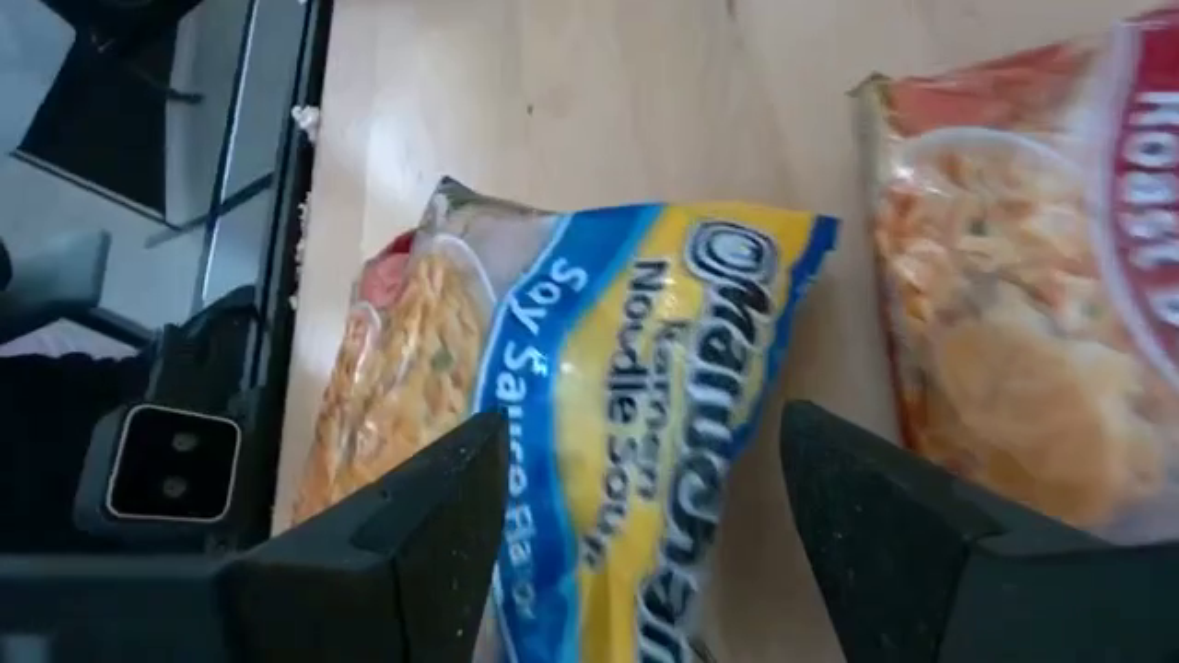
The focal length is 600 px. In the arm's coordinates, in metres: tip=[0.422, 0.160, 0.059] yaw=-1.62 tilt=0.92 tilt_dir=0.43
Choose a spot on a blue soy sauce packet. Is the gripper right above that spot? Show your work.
Blue soy sauce packet: pixel (608, 398)
Where the gripper would land: (654, 436)
Error right in the picture ≈ -0.008 m
Error up in the picture ≈ 0.009 m
Picture right, in the arm's axes = (cos(yaw), sin(yaw)) = (cos(-1.62), sin(-1.62)) = (-0.049, -0.999)
Picture up, in the arm's axes = (-sin(yaw), cos(yaw)) = (0.999, -0.049)
Move = error right * picture right + error up * picture up = -0.008 * (-0.049, -0.999) + 0.009 * (0.999, -0.049) = (0.009, 0.008) m
New position = tip + move = (0.422, 0.160) + (0.009, 0.008) = (0.431, 0.168) m
Distance to move = sqrt(0.009^2 + 0.008^2) = 0.012 m
Lined up (within 0.02 m)? 0.012 < 0.02, so yes
